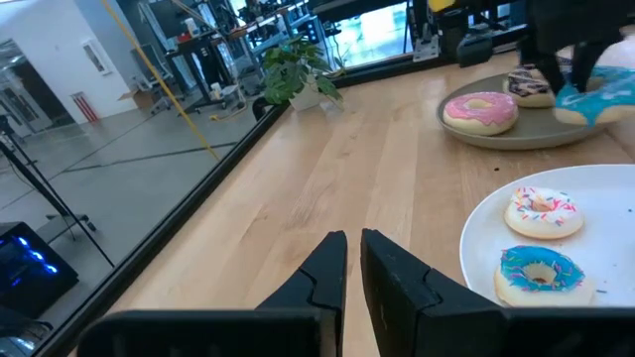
Could you tell me how far to the left or right the chocolate sprinkled donut at (532, 88) is from the fingers? Tell me briefly.
Something like 9.8 inches to the right.
gripper pushed 5 inches where it points... still short of the chocolate sprinkled donut at (532, 88)? Answer yes or no.
yes
In the gripper's own coordinates, how far up or down is the chocolate sprinkled donut at (532, 88) from its approach axis? Answer in a sentence.
That's 1.2 inches up, gripper frame.
